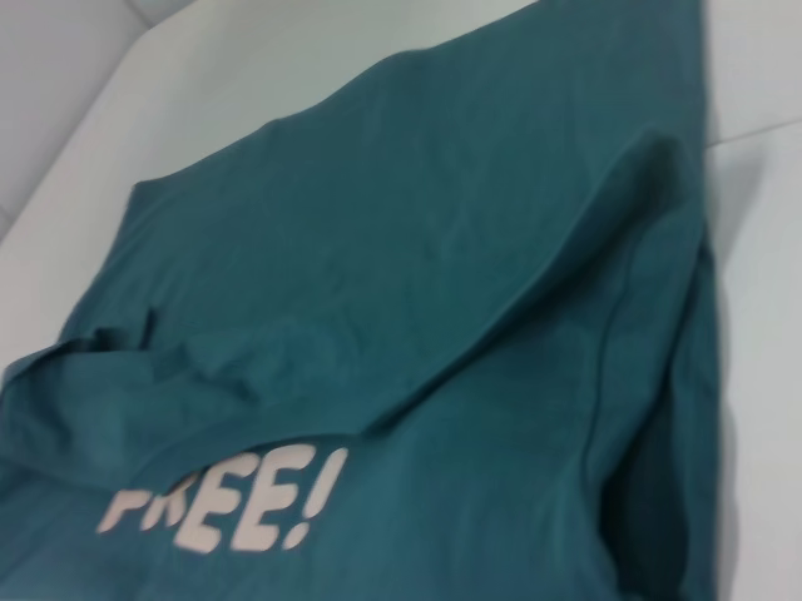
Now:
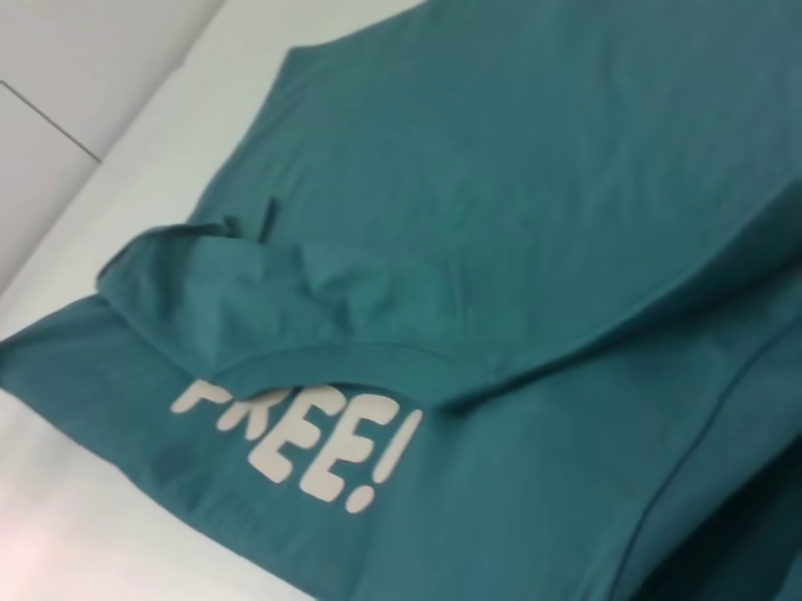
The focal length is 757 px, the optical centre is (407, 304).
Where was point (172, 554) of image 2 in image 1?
out of view
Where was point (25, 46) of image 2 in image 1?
out of view
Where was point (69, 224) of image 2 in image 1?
out of view
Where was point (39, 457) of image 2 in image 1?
out of view
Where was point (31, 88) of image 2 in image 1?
out of view
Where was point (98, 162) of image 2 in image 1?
out of view
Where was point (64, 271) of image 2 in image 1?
out of view
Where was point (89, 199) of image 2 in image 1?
out of view
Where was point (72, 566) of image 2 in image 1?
out of view
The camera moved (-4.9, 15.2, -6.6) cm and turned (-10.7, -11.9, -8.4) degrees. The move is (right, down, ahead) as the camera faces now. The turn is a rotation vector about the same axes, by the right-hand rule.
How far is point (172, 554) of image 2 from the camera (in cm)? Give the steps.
In image 1: out of view, so can't triangulate
Depth by eye ≈ 40.3 cm
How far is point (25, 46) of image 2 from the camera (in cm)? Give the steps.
In image 1: out of view, so can't triangulate
Depth by eye ≈ 88.0 cm
